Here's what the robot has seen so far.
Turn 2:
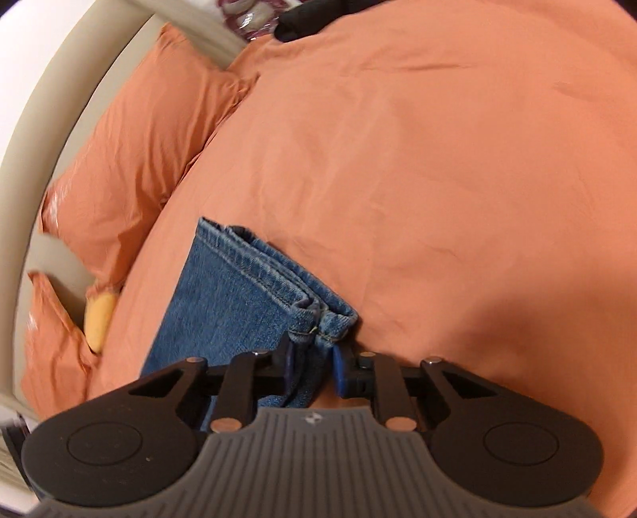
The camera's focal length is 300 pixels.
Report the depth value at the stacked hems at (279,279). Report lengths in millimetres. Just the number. 159
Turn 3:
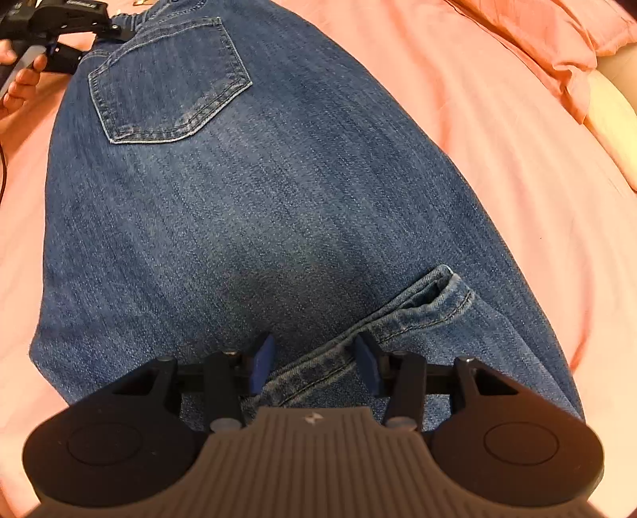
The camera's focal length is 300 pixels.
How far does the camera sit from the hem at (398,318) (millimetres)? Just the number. 137
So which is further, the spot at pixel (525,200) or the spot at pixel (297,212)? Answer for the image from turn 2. spot at pixel (297,212)
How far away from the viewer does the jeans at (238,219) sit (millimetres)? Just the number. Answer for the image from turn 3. 154
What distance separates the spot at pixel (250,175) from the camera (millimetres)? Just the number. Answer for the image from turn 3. 162
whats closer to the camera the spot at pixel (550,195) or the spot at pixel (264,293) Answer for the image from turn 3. spot at pixel (264,293)
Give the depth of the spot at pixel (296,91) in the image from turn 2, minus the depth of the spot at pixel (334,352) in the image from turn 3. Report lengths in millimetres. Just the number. 205
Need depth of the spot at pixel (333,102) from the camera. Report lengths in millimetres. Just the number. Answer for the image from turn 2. 260
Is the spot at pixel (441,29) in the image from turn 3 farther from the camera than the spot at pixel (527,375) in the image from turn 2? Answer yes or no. yes
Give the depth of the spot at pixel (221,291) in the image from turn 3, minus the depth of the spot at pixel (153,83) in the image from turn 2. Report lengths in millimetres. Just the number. -365
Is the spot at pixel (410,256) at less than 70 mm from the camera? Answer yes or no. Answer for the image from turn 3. no
